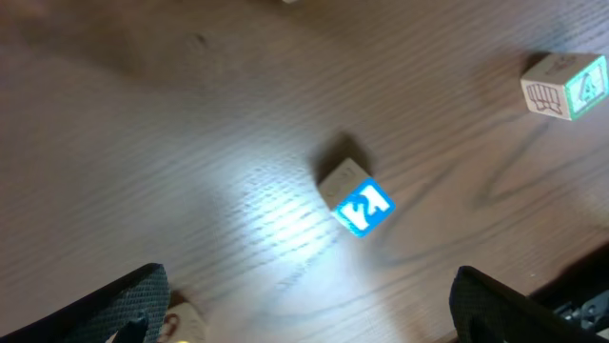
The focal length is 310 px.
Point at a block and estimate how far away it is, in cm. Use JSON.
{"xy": [563, 84], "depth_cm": 18.0}
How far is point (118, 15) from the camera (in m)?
0.136
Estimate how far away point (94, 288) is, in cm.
18.7
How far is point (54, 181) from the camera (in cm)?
15.7
